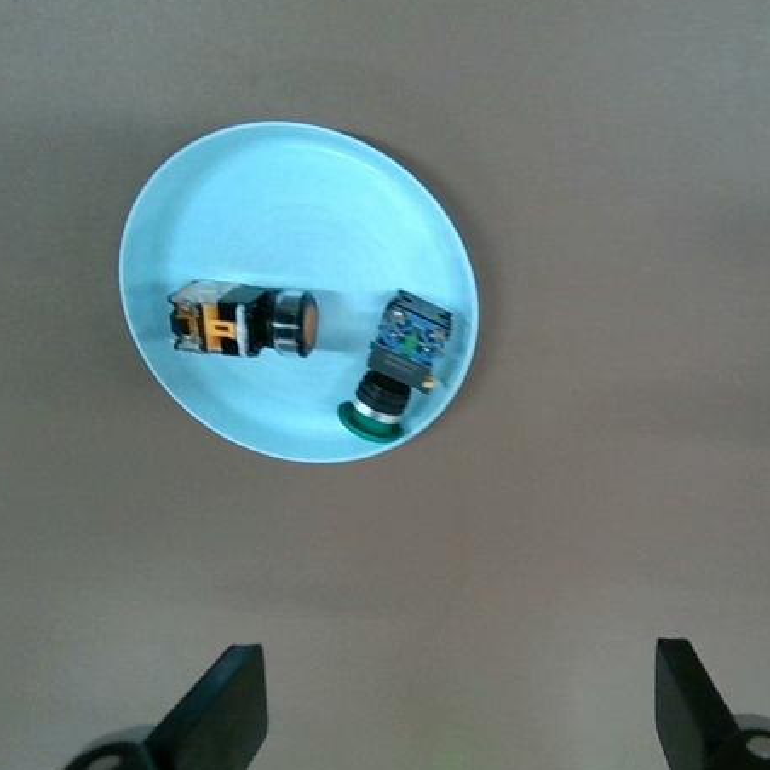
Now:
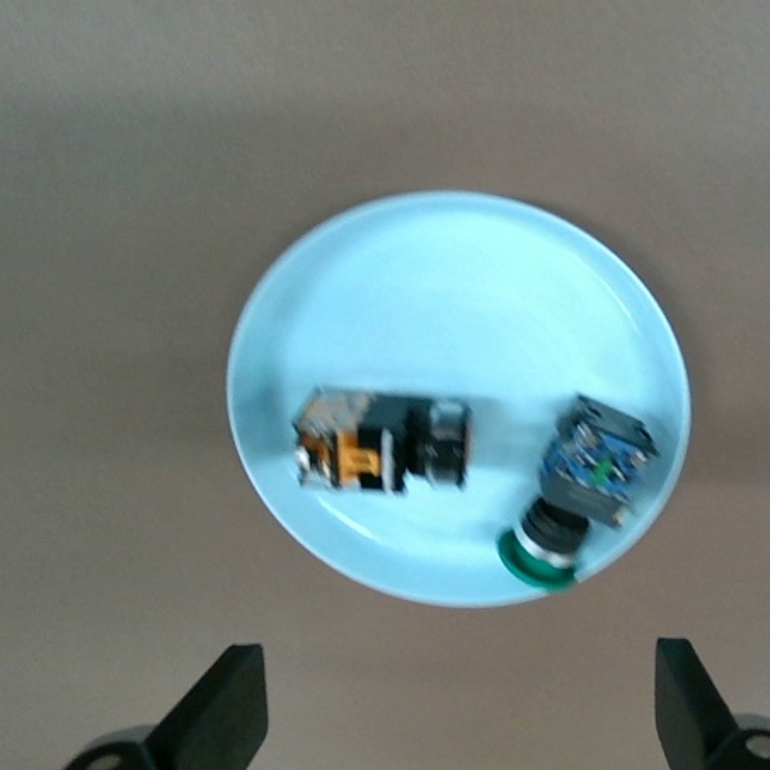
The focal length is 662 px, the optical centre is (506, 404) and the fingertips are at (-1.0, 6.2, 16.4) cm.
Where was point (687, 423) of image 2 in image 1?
[477, 310]
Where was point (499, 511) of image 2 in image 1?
[343, 387]
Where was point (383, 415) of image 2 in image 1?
[241, 295]
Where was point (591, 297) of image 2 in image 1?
[404, 212]
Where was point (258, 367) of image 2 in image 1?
[144, 260]
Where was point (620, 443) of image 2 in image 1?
[424, 321]
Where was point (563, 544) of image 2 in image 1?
[388, 405]
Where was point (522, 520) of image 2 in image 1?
[356, 390]
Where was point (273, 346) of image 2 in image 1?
[156, 244]
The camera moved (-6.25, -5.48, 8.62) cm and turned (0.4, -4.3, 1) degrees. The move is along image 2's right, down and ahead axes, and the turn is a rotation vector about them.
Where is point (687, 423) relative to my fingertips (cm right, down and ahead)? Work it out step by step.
In image 1: (477, 310)
Lens distortion: small
Corrected for the turn = (477, 310) rotated by (-0.4, 4.3, -1) degrees = (525, 315)
Shift in x = 525 − 687 = -162 px
Pixels from centre = 525 − 506 = 19 px
Depth = (focal length × move right − pixels from centre × move ahead) ÷ shift = (662 × (-6.25) − 19 × 8.62) ÷ (-162) = (-4137.5 − 163.78) ÷ (-162) = -4301.28 ÷ (-162) = 26.6 cm
Right of the camera = (x − centre x) × depth ÷ focal length = (687 − 506) × 26.6 ÷ 662 = 7.3 cm
Down from the camera = (y − centre y) × depth ÷ focal length = (423 − 404) × 26.6 ÷ 662 = 0.8 cm
Offset = (right, down, depth) − fingertips = (7.3, 0.8, 26.6) − (-1.0, 6.2, 16.4) = (8.3, -5.4, 10.2) cm
If I closed now, would that point be between the fingertips? no
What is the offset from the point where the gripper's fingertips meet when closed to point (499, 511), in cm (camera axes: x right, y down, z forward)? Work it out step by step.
In image 1: (343, 387)
Lens distortion: small
Corrected for the turn = (343, 387) rotated by (-0.4, 4.3, -1) degrees = (395, 394)
Shift in y = 394 − 511 = -117 px
Pixels from centre = 394 − 404 = -10 px
Depth = (focal length × move down − pixels from centre × move ahead) ÷ shift = (662 × (-5.48) − (-10) × 8.62) ÷ (-117) = (-3627.76 − (-86.2)) ÷ (-117) = -3541.56 ÷ (-117) = 30.3 cm
Right of the camera = (x − centre x) × depth ÷ focal length = (499 − 506) × 30.3 ÷ 662 = -0.3 cm
Down from the camera = (y − centre y) × depth ÷ focal length = (511 − 404) × 30.3 ÷ 662 = 4.9 cm
Offset = (right, down, depth) − fingertips = (-0.3, 4.9, 30.3) − (-1.0, 6.2, 16.4) = (0.7, -1.3, 13.9) cm
If I closed now, would that point be between the fingertips? no
